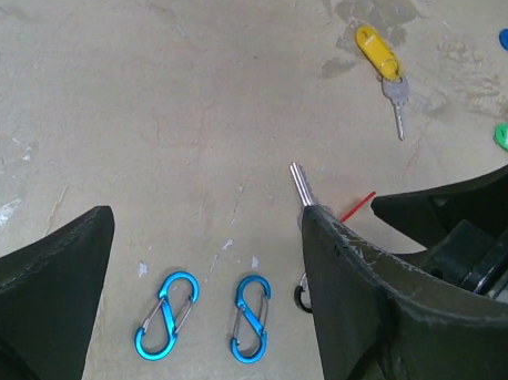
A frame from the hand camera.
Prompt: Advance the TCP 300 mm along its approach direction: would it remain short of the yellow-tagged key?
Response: No.

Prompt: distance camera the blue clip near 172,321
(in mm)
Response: Roughly 249 mm from the viewpoint.

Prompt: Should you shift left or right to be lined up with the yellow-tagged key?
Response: Looks like right.

